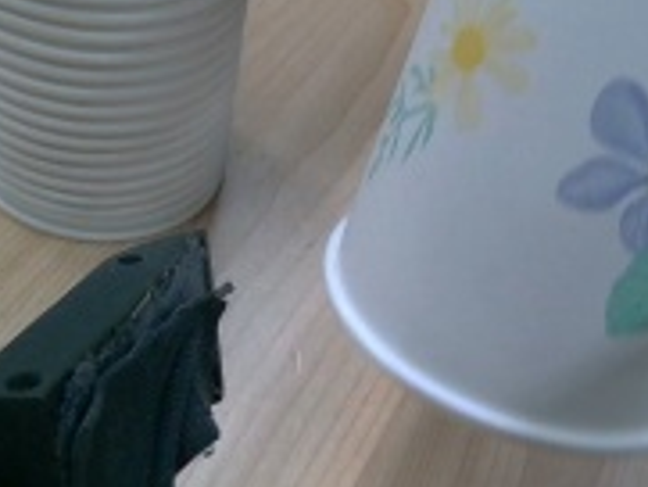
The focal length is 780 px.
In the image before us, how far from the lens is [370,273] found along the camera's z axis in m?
0.118

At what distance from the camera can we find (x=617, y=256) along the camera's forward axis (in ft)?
0.319

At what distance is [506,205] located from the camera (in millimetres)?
100

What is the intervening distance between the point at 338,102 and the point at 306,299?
0.086m

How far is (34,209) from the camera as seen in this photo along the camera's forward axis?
0.223 meters

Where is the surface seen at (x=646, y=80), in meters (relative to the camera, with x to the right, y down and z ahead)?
(0.039, -0.020, 0.089)

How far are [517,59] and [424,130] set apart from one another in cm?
1.7

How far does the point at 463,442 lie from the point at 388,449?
2.1 centimetres

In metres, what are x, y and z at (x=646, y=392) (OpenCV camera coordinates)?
(0.047, 0.022, 0.107)

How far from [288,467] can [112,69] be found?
0.103 meters

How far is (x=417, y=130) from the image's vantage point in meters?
0.109

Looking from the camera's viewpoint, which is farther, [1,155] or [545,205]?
[1,155]

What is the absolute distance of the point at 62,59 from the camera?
0.593 feet

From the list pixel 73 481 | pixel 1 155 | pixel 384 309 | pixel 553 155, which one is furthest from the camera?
pixel 1 155

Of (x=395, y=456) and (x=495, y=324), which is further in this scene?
(x=395, y=456)

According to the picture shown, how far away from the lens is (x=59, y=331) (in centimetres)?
7.3

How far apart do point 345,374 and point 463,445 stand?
0.038m

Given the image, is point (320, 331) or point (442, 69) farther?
point (320, 331)

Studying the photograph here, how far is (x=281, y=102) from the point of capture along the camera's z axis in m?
0.277

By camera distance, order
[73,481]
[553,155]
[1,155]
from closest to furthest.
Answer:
[73,481], [553,155], [1,155]

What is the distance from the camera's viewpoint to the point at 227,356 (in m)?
0.214

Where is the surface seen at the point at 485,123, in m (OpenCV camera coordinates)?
(0.021, -0.016, 0.099)

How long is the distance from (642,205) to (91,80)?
5.25 inches
